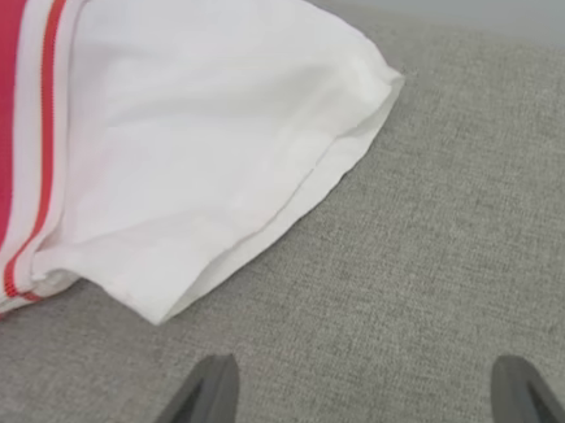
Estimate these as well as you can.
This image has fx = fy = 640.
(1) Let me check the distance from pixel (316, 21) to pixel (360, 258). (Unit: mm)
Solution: approx. 80 mm
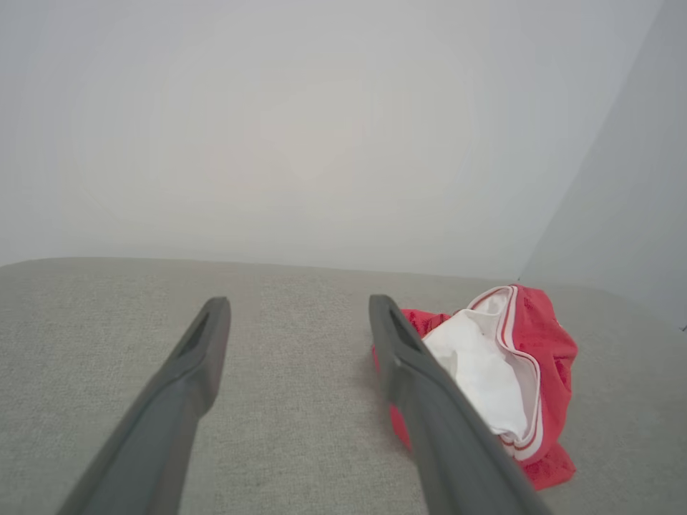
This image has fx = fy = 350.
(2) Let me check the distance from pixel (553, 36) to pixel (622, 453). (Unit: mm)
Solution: approx. 619 mm
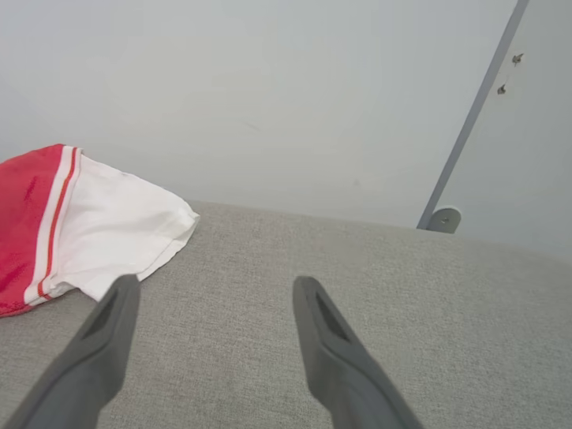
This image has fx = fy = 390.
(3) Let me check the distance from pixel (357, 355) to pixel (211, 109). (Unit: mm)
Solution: approx. 452 mm
